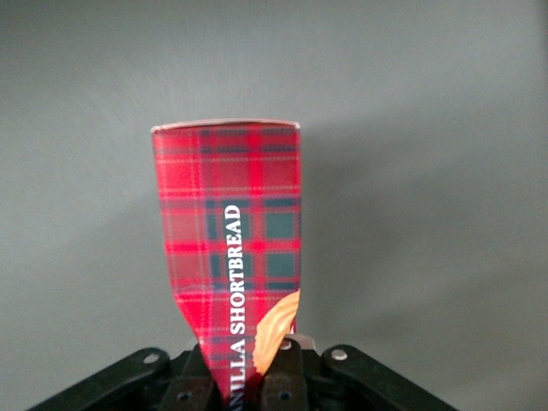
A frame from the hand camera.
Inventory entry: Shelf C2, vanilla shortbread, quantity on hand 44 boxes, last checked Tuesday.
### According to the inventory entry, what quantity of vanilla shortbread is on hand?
44 boxes

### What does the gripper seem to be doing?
Holding a shortbread package

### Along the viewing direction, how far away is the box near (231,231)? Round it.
approximately 9 centimeters

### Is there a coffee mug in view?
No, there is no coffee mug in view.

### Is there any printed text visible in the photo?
Yes, there is white printed text.

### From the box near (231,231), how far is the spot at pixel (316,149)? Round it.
approximately 23 centimeters

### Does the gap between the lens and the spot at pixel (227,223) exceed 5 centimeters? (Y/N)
Y

